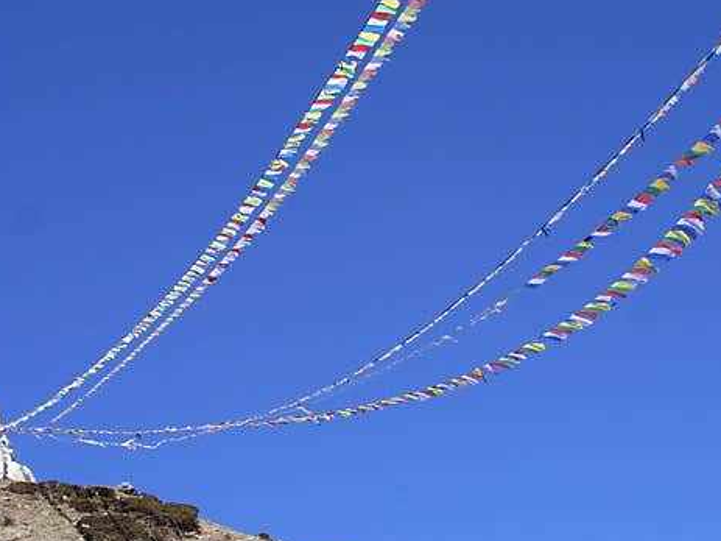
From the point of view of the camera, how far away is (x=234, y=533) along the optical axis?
41.0 metres

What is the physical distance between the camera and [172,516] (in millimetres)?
40742

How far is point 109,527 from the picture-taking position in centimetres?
3908

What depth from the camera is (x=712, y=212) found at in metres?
18.0

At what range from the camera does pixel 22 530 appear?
38213 mm

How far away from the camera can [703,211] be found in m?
18.0

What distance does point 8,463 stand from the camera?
4338 centimetres

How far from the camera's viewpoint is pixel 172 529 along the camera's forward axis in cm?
4014

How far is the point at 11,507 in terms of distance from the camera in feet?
132
